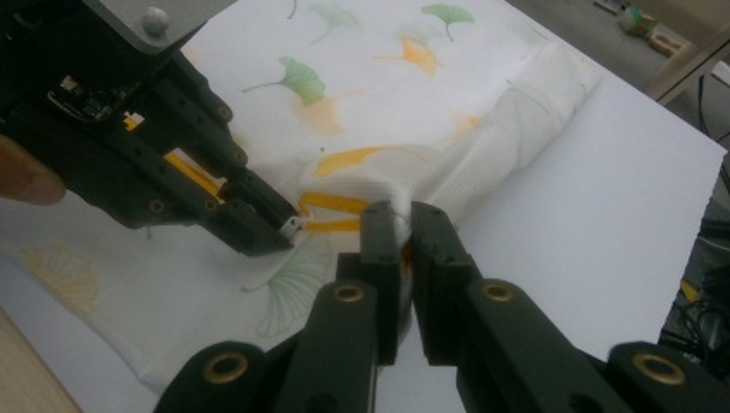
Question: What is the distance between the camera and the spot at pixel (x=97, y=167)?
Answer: 130 mm

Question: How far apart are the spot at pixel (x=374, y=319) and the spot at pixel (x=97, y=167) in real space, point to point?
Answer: 120 mm

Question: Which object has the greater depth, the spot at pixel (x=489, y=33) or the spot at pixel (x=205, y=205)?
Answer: the spot at pixel (x=489, y=33)

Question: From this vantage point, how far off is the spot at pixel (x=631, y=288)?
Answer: 263 mm

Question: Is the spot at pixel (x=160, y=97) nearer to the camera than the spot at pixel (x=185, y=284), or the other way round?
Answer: the spot at pixel (x=160, y=97)

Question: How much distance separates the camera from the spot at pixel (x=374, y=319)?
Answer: 65 mm

